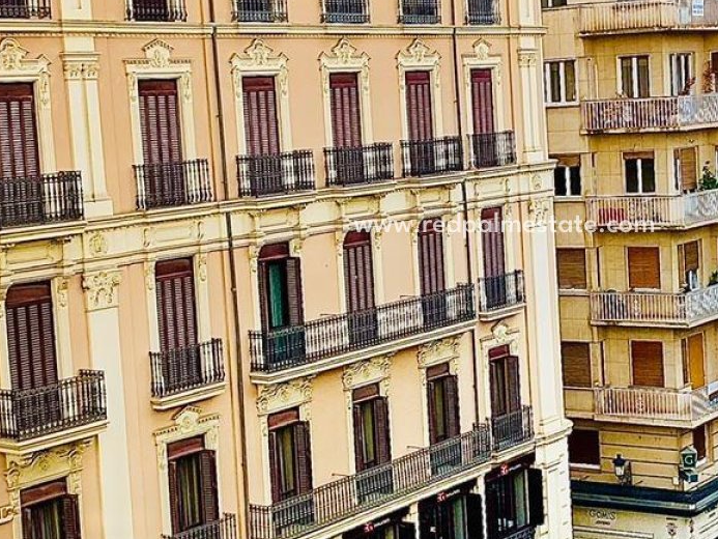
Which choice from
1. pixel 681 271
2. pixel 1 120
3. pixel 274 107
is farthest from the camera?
pixel 681 271

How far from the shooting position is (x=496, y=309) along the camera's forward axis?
123 ft

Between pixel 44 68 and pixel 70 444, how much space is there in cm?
691

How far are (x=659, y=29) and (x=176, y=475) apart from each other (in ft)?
70.8

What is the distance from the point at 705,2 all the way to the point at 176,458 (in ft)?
76.4

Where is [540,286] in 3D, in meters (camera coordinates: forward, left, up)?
(39.43, -4.90, -0.46)

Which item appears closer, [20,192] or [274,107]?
[20,192]

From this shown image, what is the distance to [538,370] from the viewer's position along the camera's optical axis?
39.4 metres

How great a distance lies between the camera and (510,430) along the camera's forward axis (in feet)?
125

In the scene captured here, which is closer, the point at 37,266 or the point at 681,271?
the point at 37,266

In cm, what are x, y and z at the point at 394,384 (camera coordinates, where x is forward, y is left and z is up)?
(3509, -86, -271)

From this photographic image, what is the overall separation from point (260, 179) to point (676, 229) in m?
16.9

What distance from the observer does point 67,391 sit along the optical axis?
2750cm

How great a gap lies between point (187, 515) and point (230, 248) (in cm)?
550

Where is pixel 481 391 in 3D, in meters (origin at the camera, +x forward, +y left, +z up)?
(37.57, -3.15, -3.11)

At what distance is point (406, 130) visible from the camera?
116 feet

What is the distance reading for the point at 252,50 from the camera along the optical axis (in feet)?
103

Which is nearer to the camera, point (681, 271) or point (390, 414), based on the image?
point (390, 414)

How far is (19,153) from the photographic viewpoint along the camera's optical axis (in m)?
27.2

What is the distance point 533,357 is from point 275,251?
10.1 m

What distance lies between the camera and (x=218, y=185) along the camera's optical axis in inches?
1210

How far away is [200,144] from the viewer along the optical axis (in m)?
30.4

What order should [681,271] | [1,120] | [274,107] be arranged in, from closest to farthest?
[1,120], [274,107], [681,271]
